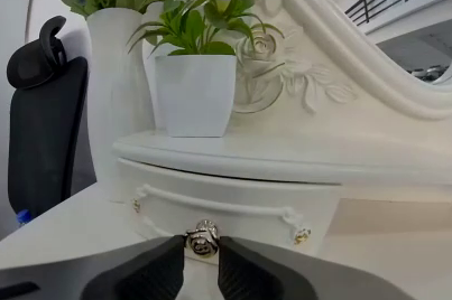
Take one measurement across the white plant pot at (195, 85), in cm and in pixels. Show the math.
Actual size: about 6.1 cm
Opposite edges: (157, 95), (233, 95)
Apparent size = 233 - 157 = 76 px
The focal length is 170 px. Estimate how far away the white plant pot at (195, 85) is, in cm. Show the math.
Distance from the camera = focal length * actual size / apparent size = 170 * 6.1 / 76 = 13.6 cm
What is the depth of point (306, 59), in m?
0.17
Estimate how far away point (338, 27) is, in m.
0.14
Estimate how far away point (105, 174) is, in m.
0.19
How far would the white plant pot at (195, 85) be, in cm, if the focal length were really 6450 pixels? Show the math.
Distance from the camera = focal length * actual size / apparent size = 6450 * 6.1 / 76 = 517.7 cm
